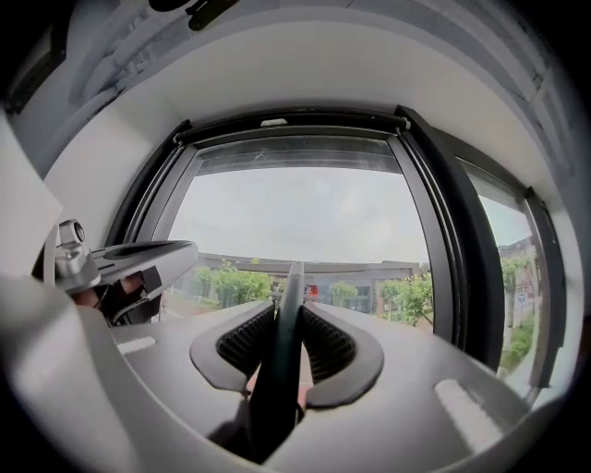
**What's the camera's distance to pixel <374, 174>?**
366 mm

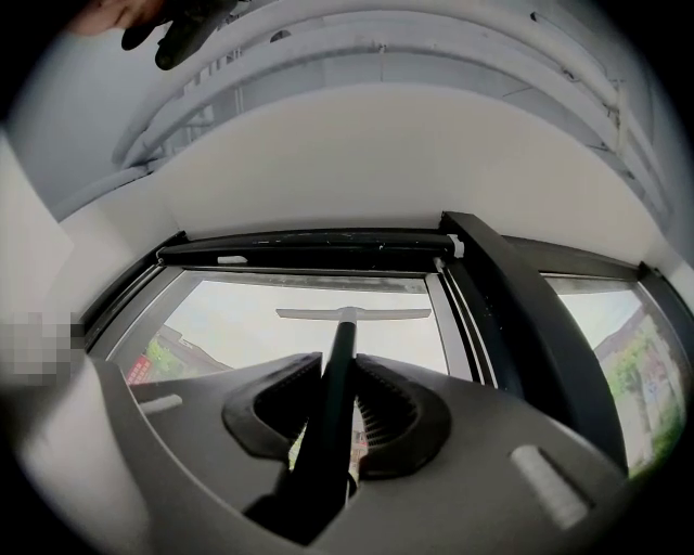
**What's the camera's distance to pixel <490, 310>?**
149 mm

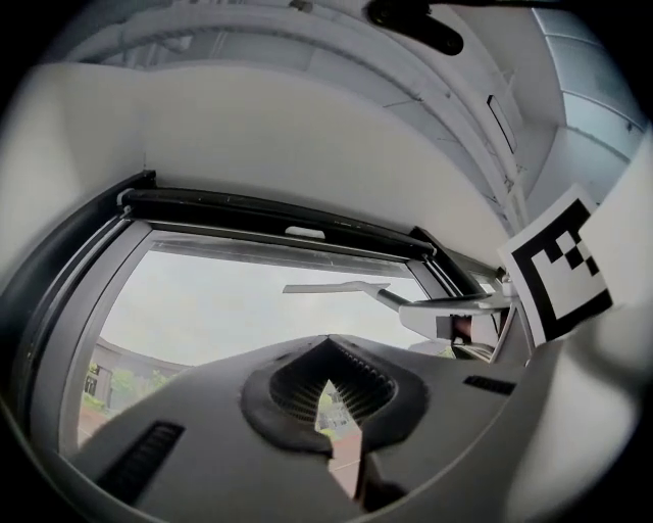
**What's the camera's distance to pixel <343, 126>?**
284 mm

